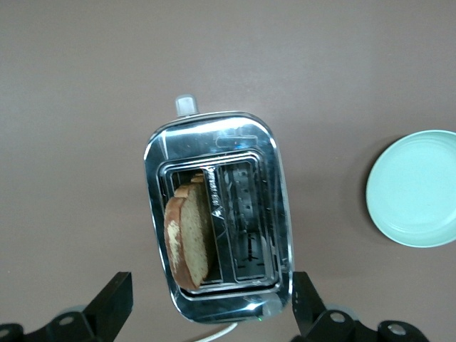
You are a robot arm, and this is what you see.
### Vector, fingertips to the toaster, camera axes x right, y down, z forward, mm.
9, -91, 128

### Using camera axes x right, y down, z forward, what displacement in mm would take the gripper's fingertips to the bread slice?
-32, 0, 120

